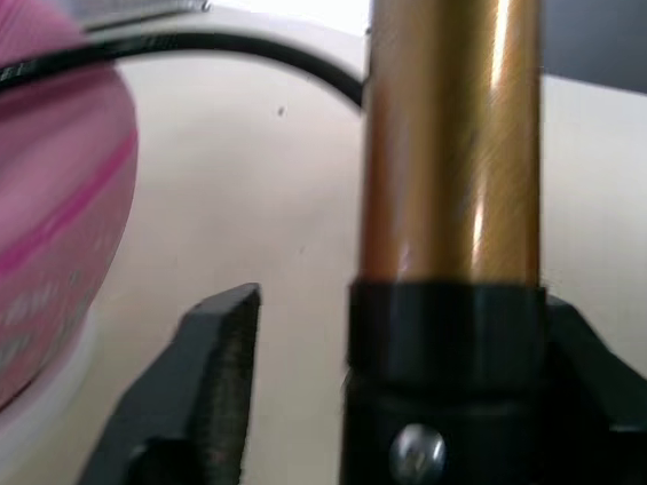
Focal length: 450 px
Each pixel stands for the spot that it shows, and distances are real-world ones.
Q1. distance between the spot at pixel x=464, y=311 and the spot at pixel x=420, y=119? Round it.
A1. Approximately 0.03 metres.

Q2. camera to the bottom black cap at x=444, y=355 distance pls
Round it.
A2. 0.06 metres from the camera.

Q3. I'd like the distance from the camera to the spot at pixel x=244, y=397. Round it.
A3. The spot at pixel x=244, y=397 sits about 0.08 metres away.

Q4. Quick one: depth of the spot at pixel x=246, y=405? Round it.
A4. It's about 0.09 metres away.

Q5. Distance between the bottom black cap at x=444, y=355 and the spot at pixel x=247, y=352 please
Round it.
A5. Straight line: 0.04 metres.

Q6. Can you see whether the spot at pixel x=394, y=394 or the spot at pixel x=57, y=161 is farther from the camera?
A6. The spot at pixel x=57, y=161 lies farther out.

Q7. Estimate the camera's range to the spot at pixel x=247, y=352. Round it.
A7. Roughly 0.09 metres from the viewpoint.

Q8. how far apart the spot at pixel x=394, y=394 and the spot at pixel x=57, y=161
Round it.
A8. 0.11 metres or so.

